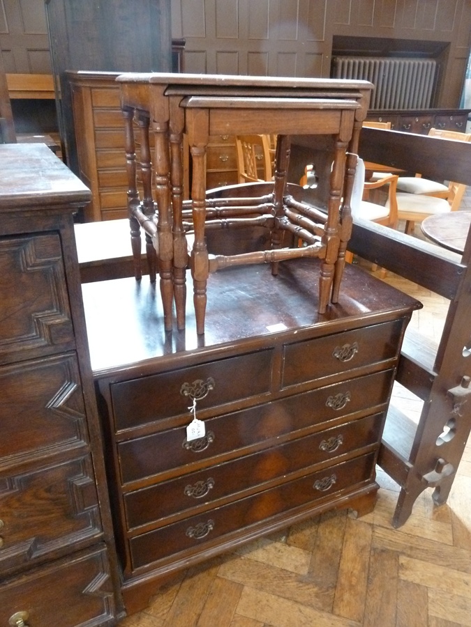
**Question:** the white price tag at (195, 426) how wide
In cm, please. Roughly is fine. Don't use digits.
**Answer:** four centimetres

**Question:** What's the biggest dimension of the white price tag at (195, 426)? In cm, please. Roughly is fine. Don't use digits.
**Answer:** nine centimetres

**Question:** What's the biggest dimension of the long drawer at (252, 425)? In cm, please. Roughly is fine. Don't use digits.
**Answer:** sixty-six centimetres

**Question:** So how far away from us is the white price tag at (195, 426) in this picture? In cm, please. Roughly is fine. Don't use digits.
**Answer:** one hundred fifty-five centimetres

